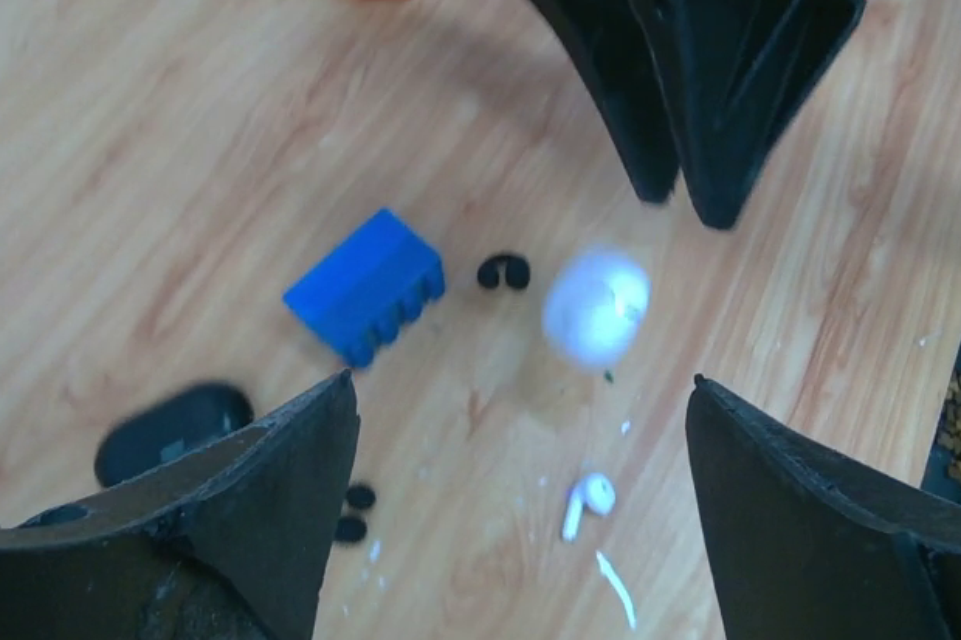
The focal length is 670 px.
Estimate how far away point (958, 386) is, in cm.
35.4
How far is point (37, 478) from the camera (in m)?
0.294
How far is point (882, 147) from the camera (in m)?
0.389
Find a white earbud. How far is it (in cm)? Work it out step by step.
Location: (591, 492)
Edges: (564, 519), (611, 484)
Span in pixels = √((611 - 564)² + (519 - 484)²) = 59 px
Physical span ≈ 2.6 cm
Distance from the camera = focal length · physical span / span in pixels = 670 · 2.6 / 59 = 29.5 cm
